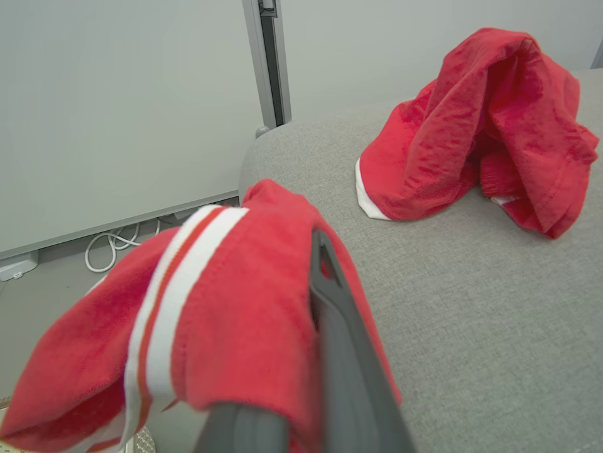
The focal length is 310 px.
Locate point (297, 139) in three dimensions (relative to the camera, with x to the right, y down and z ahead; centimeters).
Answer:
(-0.6, -12.3, 43.3)

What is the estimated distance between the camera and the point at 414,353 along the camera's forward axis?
0.630 feet

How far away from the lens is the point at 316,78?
0.736 meters

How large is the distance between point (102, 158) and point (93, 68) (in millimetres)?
195

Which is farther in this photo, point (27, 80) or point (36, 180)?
point (36, 180)

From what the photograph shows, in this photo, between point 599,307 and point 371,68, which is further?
point 371,68

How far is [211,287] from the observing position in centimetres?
7.1

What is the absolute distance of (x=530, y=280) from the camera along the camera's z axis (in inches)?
8.39

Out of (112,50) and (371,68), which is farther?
(371,68)

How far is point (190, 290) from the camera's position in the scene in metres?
0.072

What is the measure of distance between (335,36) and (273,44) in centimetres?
14.3

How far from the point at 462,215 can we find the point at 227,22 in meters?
0.606

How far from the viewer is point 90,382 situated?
77 mm

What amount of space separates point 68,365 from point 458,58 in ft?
0.955

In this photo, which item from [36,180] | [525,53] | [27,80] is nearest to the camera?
[525,53]

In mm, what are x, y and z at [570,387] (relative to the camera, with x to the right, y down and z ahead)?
(159, 95, 170)

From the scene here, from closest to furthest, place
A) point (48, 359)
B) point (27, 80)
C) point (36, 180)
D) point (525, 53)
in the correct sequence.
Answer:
point (48, 359), point (525, 53), point (27, 80), point (36, 180)

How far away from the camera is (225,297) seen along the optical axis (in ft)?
0.225

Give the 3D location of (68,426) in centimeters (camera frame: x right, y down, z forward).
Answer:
(-6.3, 5.4, 8.0)

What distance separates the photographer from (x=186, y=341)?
69 mm

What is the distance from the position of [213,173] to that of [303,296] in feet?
2.572

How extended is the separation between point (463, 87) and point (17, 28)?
732mm

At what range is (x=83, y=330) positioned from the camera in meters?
0.082
